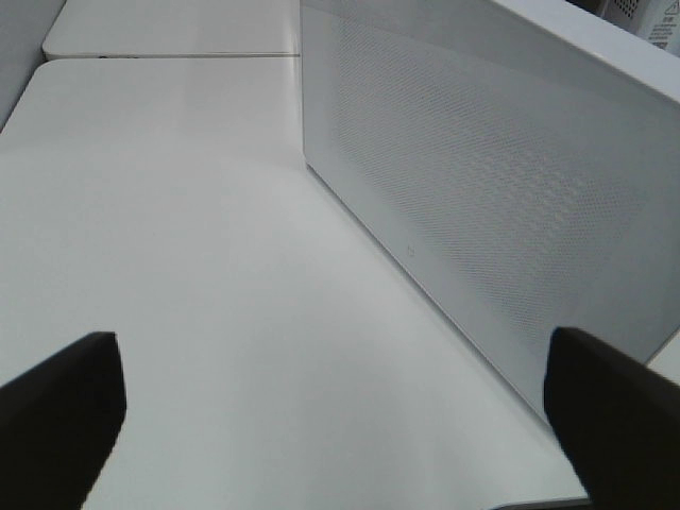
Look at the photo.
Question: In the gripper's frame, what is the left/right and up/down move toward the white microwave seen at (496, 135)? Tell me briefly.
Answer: Jog 9.0cm right and 1.9cm up.

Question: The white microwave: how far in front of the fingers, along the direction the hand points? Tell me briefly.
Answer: Close to 18.7cm.

